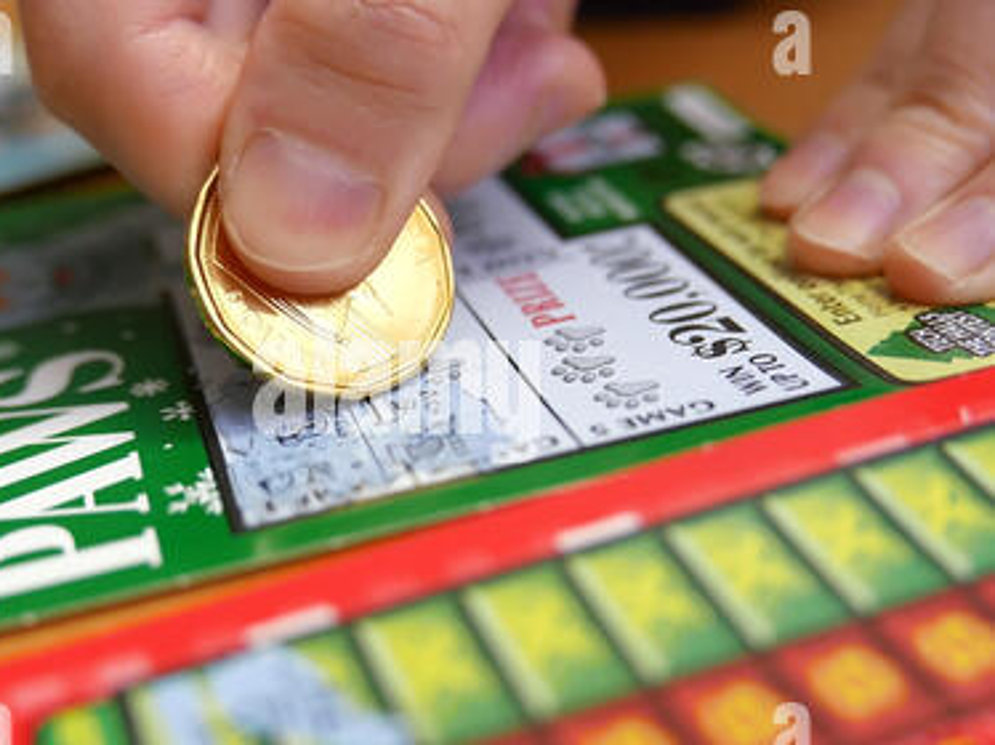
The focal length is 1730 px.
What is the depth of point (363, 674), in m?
0.149
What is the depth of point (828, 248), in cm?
19.0
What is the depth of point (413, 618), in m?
0.152
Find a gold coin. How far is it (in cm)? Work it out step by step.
Position in the image: (328, 323)
Edge pixels: (192, 291), (448, 323)
Span in the image = √((448 - 192)² + (323 - 291)²) = 258 px
Actual span ≈ 2.6 cm
Distance from the camera = focal length × actual span / span in the image = 1730 × 2.6 / 258 = 17.4 cm
